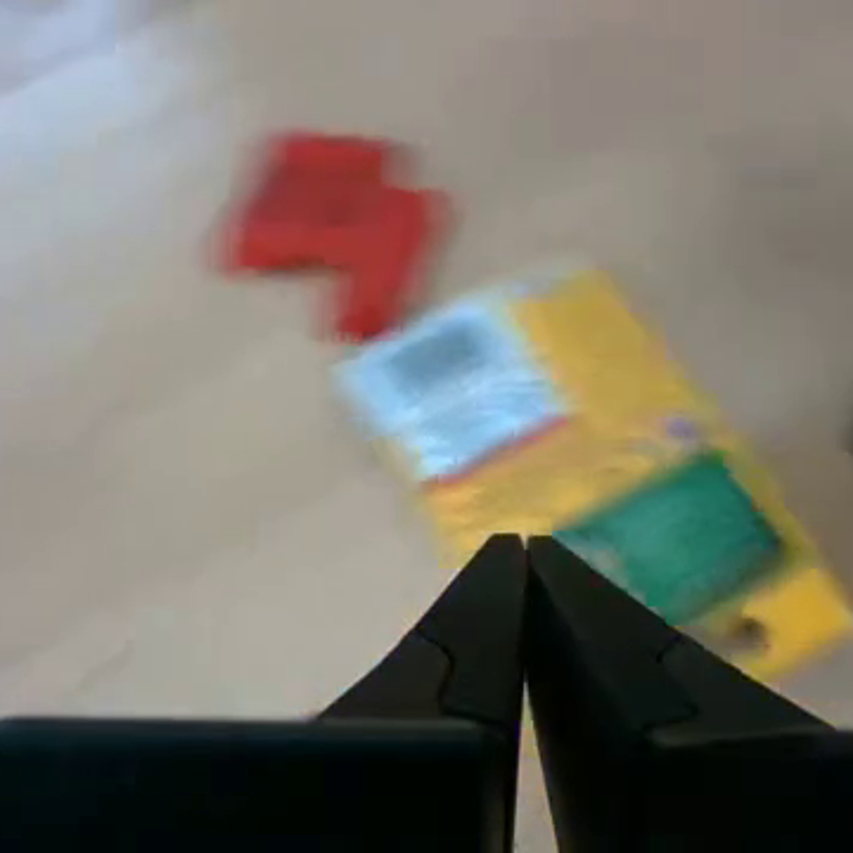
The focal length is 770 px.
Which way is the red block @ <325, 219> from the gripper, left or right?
Left, that's it.
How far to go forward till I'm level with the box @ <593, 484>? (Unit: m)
0.066 metres forward.
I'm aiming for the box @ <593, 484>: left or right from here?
I'm going with right.
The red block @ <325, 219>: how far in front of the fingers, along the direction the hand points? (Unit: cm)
13.2 centimetres.
